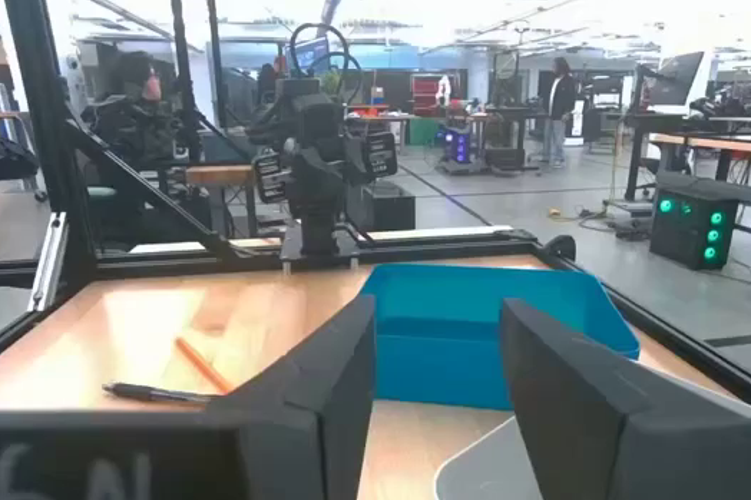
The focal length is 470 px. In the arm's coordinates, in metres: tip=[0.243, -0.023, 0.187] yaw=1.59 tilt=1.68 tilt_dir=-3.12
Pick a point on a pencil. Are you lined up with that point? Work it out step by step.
Pencil: pixel (204, 364)
Going straight down, the gripper lands: below the image
Gap right in the image ~ -0.216 m
Gap up in the image ~ 0.332 m
Image right, in the arm's axes = (cos(yaw), sin(yaw)) = (cos(1.59), sin(1.59)) = (-0.019, 1.000)
Image up, in the arm's axes = (-sin(yaw), cos(yaw)) = (-1.000, -0.019)
Move = gap right * image right + gap up * image up = -0.216 * (-0.019, 1.000) + 0.332 * (-1.000, -0.019) = (-0.328, -0.222) m
Goal = tip + move = (0.243, -0.023) + (-0.328, -0.222) = (-0.085, -0.245) m
Length of the move = sqrt((-0.328)**2 + (-0.222)**2) = 0.396 m
Lined up (within 0.02 m)? 0.396 >= 0.02, so no
